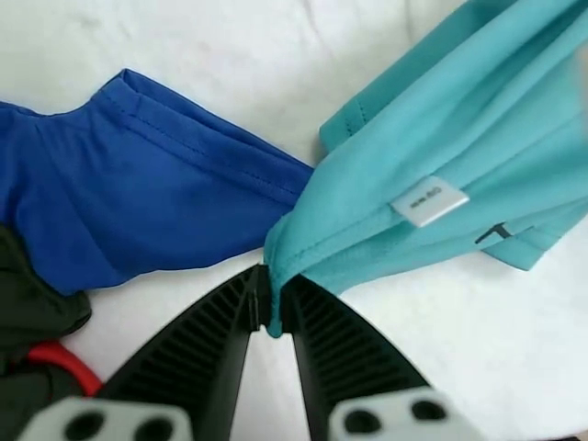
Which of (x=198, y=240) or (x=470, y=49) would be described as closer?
(x=470, y=49)

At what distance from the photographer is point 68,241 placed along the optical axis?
0.612ft

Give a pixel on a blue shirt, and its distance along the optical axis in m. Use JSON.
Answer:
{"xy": [138, 193], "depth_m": 0.184}

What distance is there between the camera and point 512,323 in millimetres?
185

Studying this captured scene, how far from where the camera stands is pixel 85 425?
2.82 inches

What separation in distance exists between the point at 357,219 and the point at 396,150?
0.025 m

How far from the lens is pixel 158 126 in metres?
0.183

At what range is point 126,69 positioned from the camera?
18.2 centimetres

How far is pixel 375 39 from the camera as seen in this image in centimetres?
16.7

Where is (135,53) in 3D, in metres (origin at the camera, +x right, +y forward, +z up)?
(-0.070, 0.183, 0.073)

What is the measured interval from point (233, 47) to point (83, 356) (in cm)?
17.9

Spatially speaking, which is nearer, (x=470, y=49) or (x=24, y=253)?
(x=470, y=49)

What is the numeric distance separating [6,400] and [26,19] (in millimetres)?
175

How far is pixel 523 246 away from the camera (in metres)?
0.164

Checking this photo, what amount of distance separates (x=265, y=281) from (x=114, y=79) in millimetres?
117

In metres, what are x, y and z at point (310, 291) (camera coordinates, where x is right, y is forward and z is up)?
(0.005, 0.120, -0.021)

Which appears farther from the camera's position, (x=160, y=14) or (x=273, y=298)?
(x=160, y=14)

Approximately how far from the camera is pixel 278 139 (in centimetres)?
18.2
